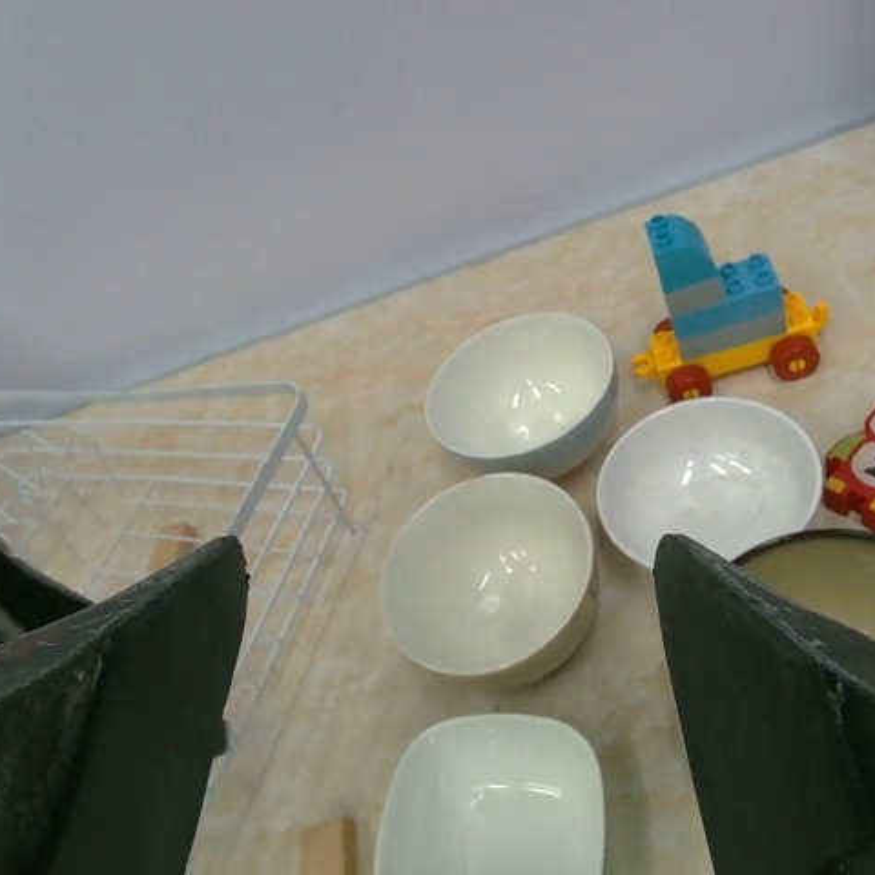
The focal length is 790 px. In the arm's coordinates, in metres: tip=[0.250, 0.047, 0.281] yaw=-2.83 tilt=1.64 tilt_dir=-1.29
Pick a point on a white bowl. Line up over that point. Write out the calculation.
White bowl: pixel (494, 802)
Going straight down, the gripper lands: below the picture
Error right in the picture ≈ -0.093 m
Error up in the picture ≈ 0.055 m
Picture right, in the arm's axes = (cos(yaw), sin(yaw)) = (cos(-2.83), sin(-2.83)) = (-0.952, -0.307)
Picture up, in the arm's axes = (-sin(yaw), cos(yaw)) = (0.307, -0.952)
Move = error right · picture right + error up · picture up = -0.093 · (-0.952, -0.307) + 0.055 · (0.307, -0.952) = (0.105, -0.024) m
Goal = tip + move = (0.250, 0.047) + (0.105, -0.024) = (0.355, 0.023) m
Distance to move = √(0.105² + (-0.024)²) = 0.108 m
Lined up before moving (within 0.02 m)? 0.108 ≥ 0.02, so no
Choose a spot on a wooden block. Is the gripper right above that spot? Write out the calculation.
Wooden block: pixel (327, 837)
Going straight down, the gripper lands: below the picture
Error right in the picture ≈ -0.178 m
Error up in the picture ≈ 0.045 m
Picture right, in the arm's axes = (cos(yaw), sin(yaw)) = (cos(-2.83), sin(-2.83)) = (-0.952, -0.307)
Picture up, in the arm's axes = (-sin(yaw), cos(yaw)) = (0.307, -0.952)
Move = error right · picture right + error up · picture up = -0.178 · (-0.952, -0.307) + 0.045 · (0.307, -0.952) = (0.183, 0.012) m
Goal = tip + move = (0.250, 0.047) + (0.183, 0.012) = (0.433, 0.059) m
Distance to move = √(0.183² + 0.012²) = 0.183 m
Lined up (within 0.02 m)? 0.183 ≥ 0.02, so no
